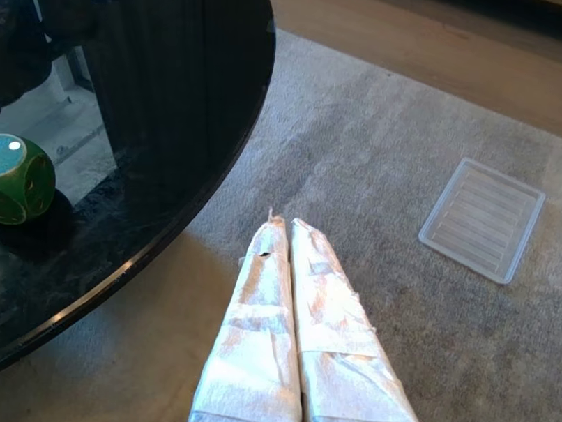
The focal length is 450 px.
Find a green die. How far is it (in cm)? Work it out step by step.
Location: (6, 168)
Opposite edges: (5, 134), (5, 223)
Size in the image = 223 - 134 = 89 px
True size: about 6.6 cm
Distance = focal length * true size / size in the image = 450 * 6.6 / 89 = 33.4 cm
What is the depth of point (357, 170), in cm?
99.6
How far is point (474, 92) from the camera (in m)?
1.165
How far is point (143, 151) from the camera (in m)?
0.403
